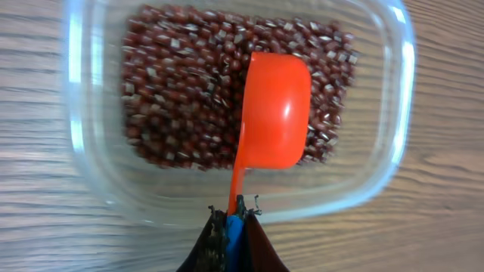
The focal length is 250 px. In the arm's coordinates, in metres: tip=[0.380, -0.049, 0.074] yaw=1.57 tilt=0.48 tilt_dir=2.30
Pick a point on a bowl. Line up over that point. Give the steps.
Bowl: pixel (162, 197)
Spot straight below the gripper: (198, 171)
Gap right in the image: about -0.024 m
Gap up in the image: about -0.016 m
Image right, in the arm's axes = (cos(yaw), sin(yaw)) = (cos(1.57), sin(1.57)) = (0.001, 1.000)
Image up, in the arm's axes = (-sin(yaw), cos(yaw)) = (-1.000, 0.001)
Move = gap right * image right + gap up * image up = -0.024 * (0.001, 1.000) + (-0.016) * (-1.000, 0.001) = (0.016, -0.024) m
Target = tip + move = (0.380, -0.049) + (0.016, -0.024) = (0.396, -0.073) m
Length of the move = sqrt(0.016^2 + (-0.024)^2) = 0.029 m
Lined up before the move (within 0.02 m)? 0.029 >= 0.02, so no
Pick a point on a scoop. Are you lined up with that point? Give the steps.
Scoop: pixel (277, 82)
Spot straight below the gripper: (198, 171)
Gap right in the image: about 0.025 m
Gap up in the image: about 0.056 m
Image right, in the arm's axes = (cos(yaw), sin(yaw)) = (cos(1.57), sin(1.57)) = (0.001, 1.000)
Image up, in the arm's axes = (-sin(yaw), cos(yaw)) = (-1.000, 0.001)
Move = gap right * image right + gap up * image up = 0.025 * (0.001, 1.000) + 0.056 * (-1.000, 0.001) = (-0.056, 0.025) m
Target = tip + move = (0.380, -0.049) + (-0.056, 0.025) = (0.324, -0.024) m
Length of the move = sqrt((-0.056)^2 + 0.025^2) = 0.061 m
Lined up (within 0.02 m)? 0.061 >= 0.02, so no
